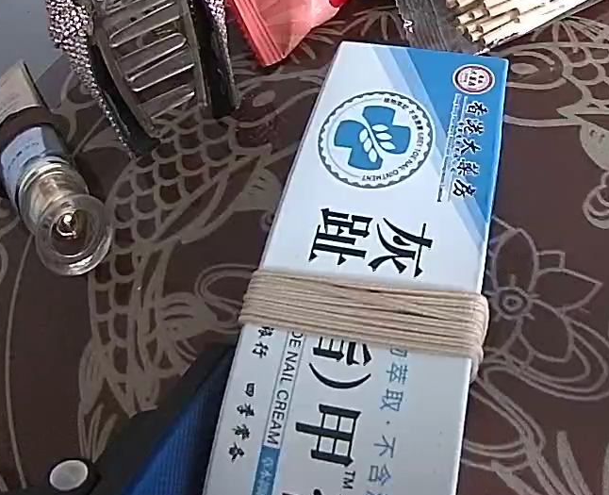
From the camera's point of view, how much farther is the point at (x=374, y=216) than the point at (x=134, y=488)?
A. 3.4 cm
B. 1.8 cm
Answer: A
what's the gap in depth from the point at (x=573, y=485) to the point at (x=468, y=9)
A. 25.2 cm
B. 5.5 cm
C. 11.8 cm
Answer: B
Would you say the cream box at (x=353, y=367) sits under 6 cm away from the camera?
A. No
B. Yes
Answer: A
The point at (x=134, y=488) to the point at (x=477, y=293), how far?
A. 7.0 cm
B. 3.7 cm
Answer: A
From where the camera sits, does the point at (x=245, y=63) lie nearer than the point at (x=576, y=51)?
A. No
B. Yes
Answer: A
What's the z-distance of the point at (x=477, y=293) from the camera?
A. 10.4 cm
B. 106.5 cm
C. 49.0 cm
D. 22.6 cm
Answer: A
